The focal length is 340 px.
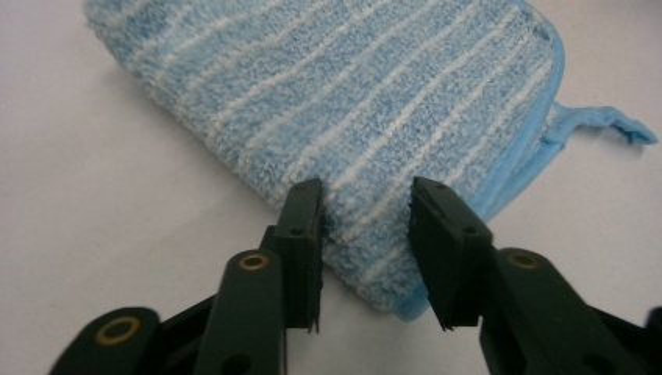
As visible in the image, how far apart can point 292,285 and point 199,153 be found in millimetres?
94

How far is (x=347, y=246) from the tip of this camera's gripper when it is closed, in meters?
0.02

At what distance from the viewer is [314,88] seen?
129 millimetres

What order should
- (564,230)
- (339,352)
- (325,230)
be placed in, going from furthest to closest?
1. (564,230)
2. (339,352)
3. (325,230)

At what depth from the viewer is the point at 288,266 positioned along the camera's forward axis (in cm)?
7.2

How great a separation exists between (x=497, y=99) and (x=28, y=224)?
0.657 feet

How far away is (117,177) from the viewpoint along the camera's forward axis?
0.14 m

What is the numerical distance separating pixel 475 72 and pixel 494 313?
0.13m

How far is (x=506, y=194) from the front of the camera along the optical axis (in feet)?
0.49

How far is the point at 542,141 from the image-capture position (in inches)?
6.38

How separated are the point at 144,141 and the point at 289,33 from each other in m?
0.08

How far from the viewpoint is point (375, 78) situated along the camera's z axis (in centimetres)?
14.0

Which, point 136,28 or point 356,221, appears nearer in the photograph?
point 356,221

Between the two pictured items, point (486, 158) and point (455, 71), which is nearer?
point (486, 158)

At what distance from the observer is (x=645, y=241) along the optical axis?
157 mm

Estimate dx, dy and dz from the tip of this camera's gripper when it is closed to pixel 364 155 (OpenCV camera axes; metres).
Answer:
(0.001, -0.017, 0.002)

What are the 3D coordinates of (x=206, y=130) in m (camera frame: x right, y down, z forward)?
(-0.043, -0.020, 0.118)

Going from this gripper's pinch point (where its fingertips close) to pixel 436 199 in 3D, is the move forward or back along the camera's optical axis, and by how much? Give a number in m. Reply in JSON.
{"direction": "back", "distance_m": 0.026}

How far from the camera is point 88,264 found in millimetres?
122

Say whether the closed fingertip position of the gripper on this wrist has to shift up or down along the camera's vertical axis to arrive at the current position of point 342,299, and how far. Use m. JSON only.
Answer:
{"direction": "down", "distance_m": 0.036}

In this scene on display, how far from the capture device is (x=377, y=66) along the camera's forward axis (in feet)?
0.48

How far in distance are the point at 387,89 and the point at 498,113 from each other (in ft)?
0.18

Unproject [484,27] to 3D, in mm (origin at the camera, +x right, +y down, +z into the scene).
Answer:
(83, -85, 179)

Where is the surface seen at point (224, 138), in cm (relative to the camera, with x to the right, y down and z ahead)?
(-3.7, -1.7, 11.9)

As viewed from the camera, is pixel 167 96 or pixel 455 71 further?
pixel 455 71

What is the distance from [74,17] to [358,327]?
193 mm

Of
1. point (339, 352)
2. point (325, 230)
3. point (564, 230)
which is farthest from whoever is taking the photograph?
point (564, 230)
